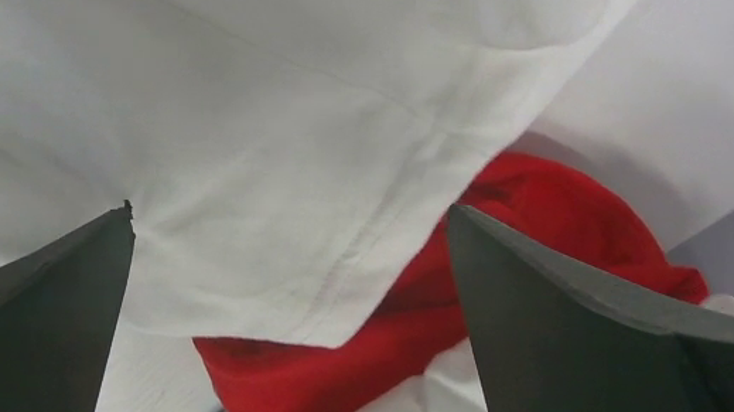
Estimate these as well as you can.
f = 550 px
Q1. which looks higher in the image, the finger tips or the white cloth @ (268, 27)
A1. The white cloth @ (268, 27)

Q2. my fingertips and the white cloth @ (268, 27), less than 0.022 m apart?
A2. No

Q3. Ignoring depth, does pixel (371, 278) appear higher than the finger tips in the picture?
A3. No

